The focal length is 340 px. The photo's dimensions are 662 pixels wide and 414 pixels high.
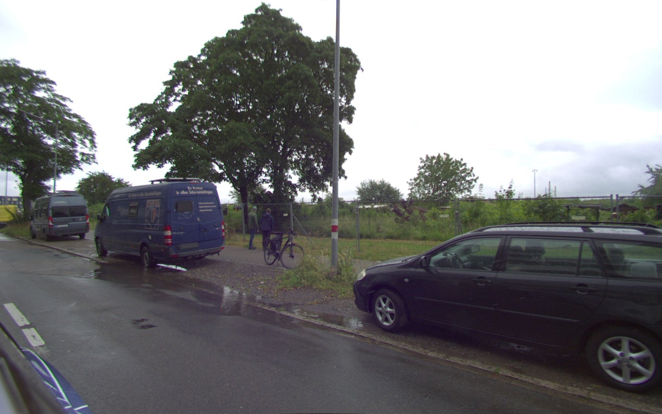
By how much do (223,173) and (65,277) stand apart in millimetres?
18539

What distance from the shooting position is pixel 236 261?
1142 cm

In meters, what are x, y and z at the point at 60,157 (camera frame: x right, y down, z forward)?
(-25.04, -4.41, 32.44)

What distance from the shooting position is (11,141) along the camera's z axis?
2676 cm

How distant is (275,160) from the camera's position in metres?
23.2

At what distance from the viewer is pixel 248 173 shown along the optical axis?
22.2 m

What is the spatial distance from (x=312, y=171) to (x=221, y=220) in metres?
15.0

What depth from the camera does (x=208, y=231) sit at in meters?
10.7

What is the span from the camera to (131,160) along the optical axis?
1052 inches

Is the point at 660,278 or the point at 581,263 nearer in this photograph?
the point at 660,278

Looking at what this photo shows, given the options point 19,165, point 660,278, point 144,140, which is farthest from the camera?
point 19,165

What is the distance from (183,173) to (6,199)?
4059 cm

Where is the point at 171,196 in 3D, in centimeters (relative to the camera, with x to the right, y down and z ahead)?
(-445, -27, 995)

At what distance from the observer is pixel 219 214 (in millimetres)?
11106

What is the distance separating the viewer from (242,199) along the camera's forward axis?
29390 mm

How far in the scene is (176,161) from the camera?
75.2 feet

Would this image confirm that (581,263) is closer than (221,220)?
Yes

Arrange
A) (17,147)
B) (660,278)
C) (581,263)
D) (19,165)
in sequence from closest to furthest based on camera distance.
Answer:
1. (660,278)
2. (581,263)
3. (17,147)
4. (19,165)

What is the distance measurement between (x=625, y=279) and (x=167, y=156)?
24264mm

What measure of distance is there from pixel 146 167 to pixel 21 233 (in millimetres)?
12774

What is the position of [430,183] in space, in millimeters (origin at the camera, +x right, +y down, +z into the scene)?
(19273, -4025, 63483)

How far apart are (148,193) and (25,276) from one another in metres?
3.60

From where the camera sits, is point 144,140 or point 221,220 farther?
point 144,140
